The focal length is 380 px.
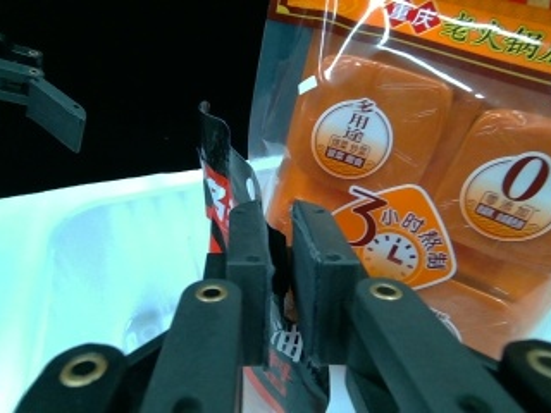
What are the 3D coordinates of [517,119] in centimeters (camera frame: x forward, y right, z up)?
(14.9, 9.1, 3.3)

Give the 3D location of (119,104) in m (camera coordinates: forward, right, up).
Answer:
(0.911, -0.392, 0.258)

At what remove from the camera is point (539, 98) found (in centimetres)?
14.6

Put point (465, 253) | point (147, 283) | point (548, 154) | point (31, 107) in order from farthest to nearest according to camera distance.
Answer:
point (147, 283), point (31, 107), point (465, 253), point (548, 154)

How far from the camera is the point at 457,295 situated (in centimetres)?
17.8

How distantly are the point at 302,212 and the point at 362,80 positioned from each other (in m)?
0.087

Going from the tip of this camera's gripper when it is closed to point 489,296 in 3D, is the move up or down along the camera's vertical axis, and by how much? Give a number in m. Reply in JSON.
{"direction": "down", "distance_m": 0.034}

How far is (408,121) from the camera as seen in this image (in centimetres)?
16.2

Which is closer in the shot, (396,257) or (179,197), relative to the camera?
(396,257)

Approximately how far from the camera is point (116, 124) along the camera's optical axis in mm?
931

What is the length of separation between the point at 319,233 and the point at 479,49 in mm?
111

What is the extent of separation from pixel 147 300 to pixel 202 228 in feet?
0.257

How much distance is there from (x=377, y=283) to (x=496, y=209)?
111 mm

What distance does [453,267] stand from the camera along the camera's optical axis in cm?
17.4

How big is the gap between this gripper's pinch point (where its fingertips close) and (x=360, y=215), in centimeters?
8.0

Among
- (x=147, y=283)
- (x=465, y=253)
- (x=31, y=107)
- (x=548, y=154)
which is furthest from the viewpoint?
(x=147, y=283)

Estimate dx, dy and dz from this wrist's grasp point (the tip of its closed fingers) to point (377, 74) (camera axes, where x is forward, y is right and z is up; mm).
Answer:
(48, 43, 62)

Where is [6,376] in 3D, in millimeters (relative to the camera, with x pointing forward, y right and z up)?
(210, -161, -102)

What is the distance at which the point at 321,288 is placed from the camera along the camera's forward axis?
0.079 m

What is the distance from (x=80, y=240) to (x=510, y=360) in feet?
1.027

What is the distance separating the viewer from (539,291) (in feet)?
0.561

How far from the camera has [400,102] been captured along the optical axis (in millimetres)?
161

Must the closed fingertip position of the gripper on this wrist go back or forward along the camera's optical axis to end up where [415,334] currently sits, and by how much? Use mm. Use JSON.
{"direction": "back", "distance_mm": 52}

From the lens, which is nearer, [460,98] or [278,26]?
[460,98]

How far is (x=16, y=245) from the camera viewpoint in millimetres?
292

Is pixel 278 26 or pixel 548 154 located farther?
pixel 278 26
